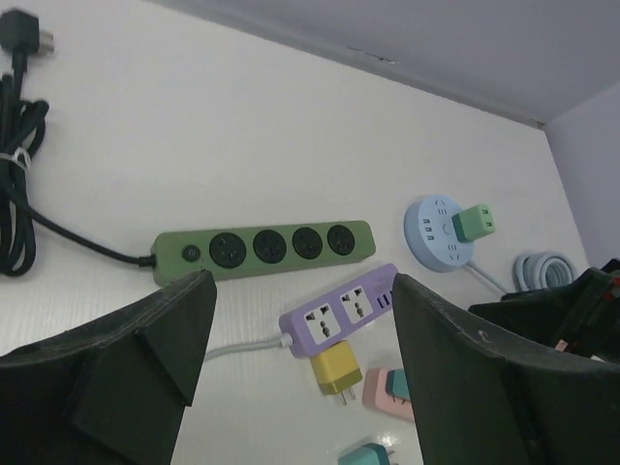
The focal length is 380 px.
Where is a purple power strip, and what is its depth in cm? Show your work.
Location: (317, 325)
Edges: (334, 291), (354, 330)
Span in the image = sqrt((354 - 334)**2 + (330 - 291)**2) = 44 px
Real span ~ 4.7 cm
Depth = focal length * real span / span in the image = 380 * 4.7 / 44 = 40.6 cm
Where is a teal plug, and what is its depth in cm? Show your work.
Location: (397, 387)
Edges: (393, 370), (399, 398)
Span in the image = sqrt((399 - 393)**2 + (398 - 370)**2) = 29 px
Real span ~ 2.9 cm
Depth = focal length * real span / span in the image = 380 * 2.9 / 29 = 38.0 cm
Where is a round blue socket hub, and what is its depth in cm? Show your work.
Location: (431, 237)
Edges: (424, 197), (450, 270)
Span in the image = sqrt((450 - 424)**2 + (270 - 197)**2) = 77 px
Real span ~ 10.7 cm
Depth = focal length * real span / span in the image = 380 * 10.7 / 77 = 52.8 cm
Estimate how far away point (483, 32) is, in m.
0.616
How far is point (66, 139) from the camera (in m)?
0.361
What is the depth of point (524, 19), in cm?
59.5
